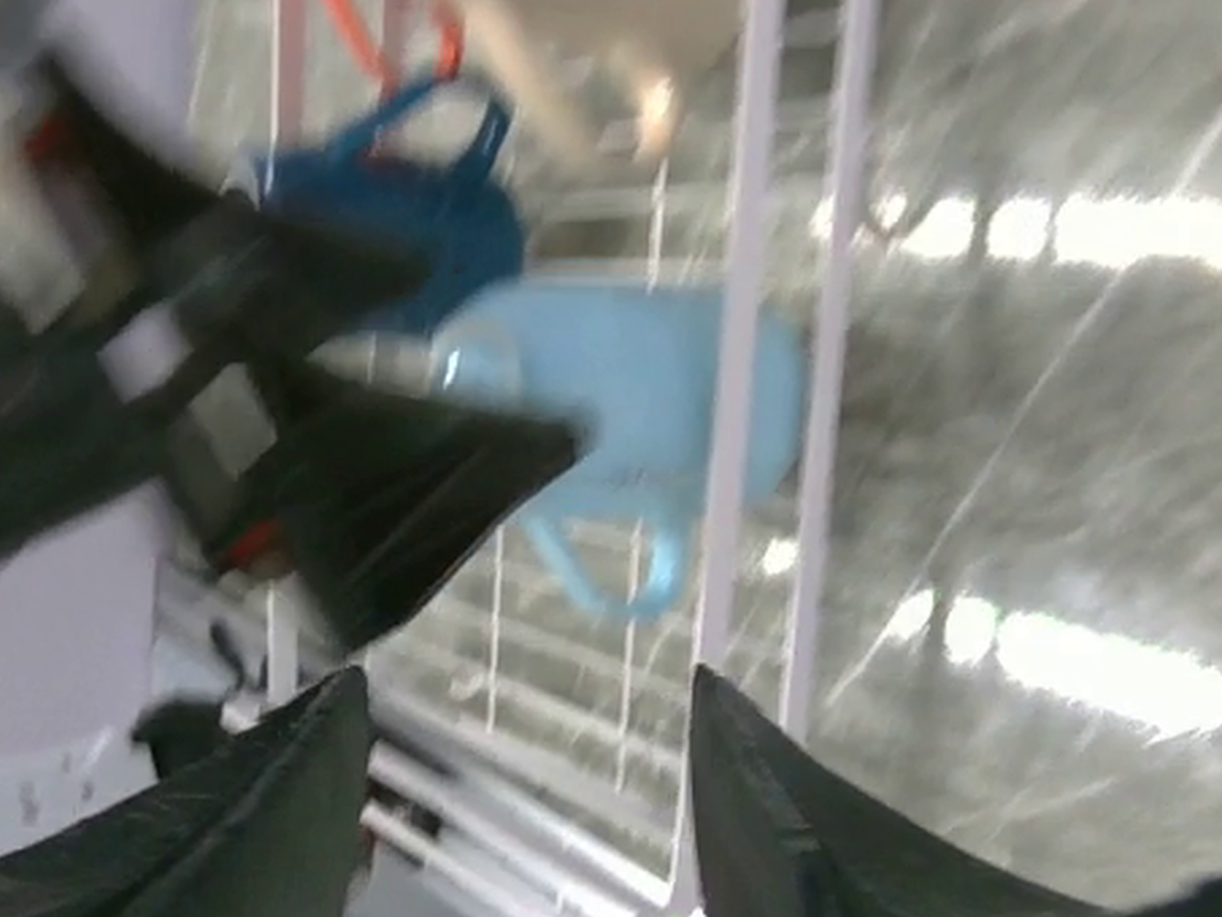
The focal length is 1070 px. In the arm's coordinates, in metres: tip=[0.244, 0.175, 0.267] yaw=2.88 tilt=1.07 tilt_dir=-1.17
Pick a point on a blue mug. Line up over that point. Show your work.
Blue mug: pixel (442, 209)
Spot straight below the gripper: (1187, 562)
Offset right in the picture ≈ -0.249 m
Offset up in the picture ≈ 0.128 m
Picture right, in the arm's axes = (cos(yaw), sin(yaw)) = (cos(2.88), sin(2.88)) = (-0.966, 0.259)
Picture up, in the arm's axes = (-sin(yaw), cos(yaw)) = (-0.259, -0.966)
Move = offset right × picture right + offset up × picture up = -0.249 × (-0.966, 0.259) + 0.128 × (-0.259, -0.966) = (0.207, -0.188) m
Target = tip + move = (0.244, 0.175) + (0.207, -0.188) = (0.451, -0.013) m
Distance to move = √(0.207² + (-0.188)²) = 0.280 m
Lined up before moving (within 0.02 m)? 0.280 ≥ 0.02, so no
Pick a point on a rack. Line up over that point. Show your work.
Rack: pixel (544, 710)
Spot straight below the gripper: (1187, 562)
Offset right in the picture ≈ -0.289 m
Offset up in the picture ≈ -0.099 m
Picture right, in the arm's axes = (cos(yaw), sin(yaw)) = (cos(2.88), sin(2.88)) = (-0.966, 0.259)
Picture up, in the arm's axes = (-sin(yaw), cos(yaw)) = (-0.259, -0.966)
Move = offset right × picture right + offset up × picture up = -0.289 × (-0.966, 0.259) + (-0.099) × (-0.259, -0.966) = (0.305, 0.021) m
Target = tip + move = (0.244, 0.175) + (0.305, 0.021) = (0.549, 0.196) m
Distance to move = √(0.305² + 0.021²) = 0.306 m
Lined up before moving (within 0.02 m)? 0.306 ≥ 0.02, so no
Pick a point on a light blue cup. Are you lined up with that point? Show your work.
Light blue cup: pixel (623, 358)
Spot straight below the gripper: (1187, 562)
Offset right in the picture ≈ -0.106 m
Offset up in the picture ≈ 0.059 m
Picture right, in the arm's axes = (cos(yaw), sin(yaw)) = (cos(2.88), sin(2.88)) = (-0.966, 0.259)
Picture up, in the arm's axes = (-sin(yaw), cos(yaw)) = (-0.259, -0.966)
Move = offset right × picture right + offset up × picture up = -0.106 × (-0.966, 0.259) + 0.059 × (-0.259, -0.966) = (0.087, -0.084) m
Target = tip + move = (0.244, 0.175) + (0.087, -0.084) = (0.331, 0.091) m
Distance to move = √(0.087² + (-0.084)²) = 0.121 m
Lined up (within 0.02 m)? 0.121 ≥ 0.02, so no
